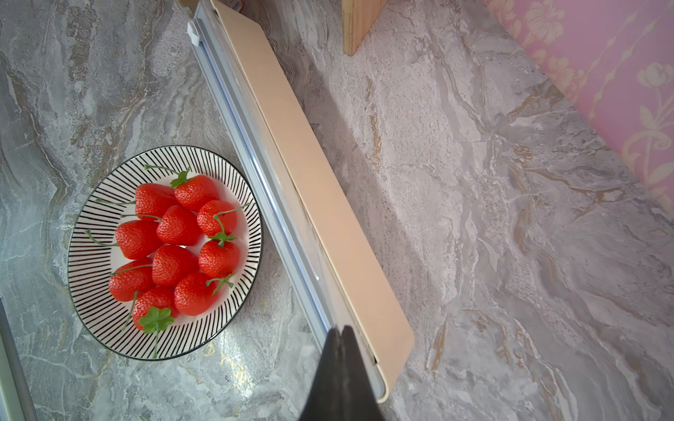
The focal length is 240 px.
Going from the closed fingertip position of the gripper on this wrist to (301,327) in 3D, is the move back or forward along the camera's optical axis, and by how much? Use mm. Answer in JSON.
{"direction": "forward", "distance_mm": 166}

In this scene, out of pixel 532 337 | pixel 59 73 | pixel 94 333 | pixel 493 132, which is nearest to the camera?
pixel 94 333

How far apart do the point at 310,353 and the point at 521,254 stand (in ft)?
0.849

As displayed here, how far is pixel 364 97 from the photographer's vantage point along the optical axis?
30.9 centimetres

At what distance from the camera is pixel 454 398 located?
245mm

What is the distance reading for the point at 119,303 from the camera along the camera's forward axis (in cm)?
25.3

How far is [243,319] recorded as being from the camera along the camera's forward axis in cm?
26.4

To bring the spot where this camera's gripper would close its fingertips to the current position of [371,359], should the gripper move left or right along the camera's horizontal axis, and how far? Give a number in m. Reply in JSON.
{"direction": "right", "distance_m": 0.021}

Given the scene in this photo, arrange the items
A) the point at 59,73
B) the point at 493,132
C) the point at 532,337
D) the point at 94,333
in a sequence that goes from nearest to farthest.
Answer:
1. the point at 94,333
2. the point at 532,337
3. the point at 493,132
4. the point at 59,73

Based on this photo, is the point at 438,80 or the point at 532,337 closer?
the point at 532,337

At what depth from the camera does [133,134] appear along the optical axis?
0.309 metres

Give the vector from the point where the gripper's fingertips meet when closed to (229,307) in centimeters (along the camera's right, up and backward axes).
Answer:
(-11.0, -4.5, -14.4)

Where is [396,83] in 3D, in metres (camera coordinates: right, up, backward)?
(0.077, 0.151, -0.311)

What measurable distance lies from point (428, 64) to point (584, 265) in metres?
0.289

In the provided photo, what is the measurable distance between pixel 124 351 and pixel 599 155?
558 millimetres

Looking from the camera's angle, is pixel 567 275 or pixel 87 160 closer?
pixel 567 275

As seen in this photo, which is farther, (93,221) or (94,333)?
(93,221)

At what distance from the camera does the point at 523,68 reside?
0.309 meters

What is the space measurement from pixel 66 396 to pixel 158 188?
0.762 ft

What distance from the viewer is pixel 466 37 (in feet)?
1.048

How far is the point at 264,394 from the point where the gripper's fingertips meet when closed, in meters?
0.220

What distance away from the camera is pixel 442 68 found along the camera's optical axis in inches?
12.30

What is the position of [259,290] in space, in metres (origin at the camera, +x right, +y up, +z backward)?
(-0.089, -0.089, -0.269)

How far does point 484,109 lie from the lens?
0.986ft

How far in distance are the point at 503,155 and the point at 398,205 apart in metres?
0.142

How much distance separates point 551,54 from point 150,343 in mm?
558

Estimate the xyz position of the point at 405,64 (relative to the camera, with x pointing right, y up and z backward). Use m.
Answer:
(0.091, 0.177, -0.315)
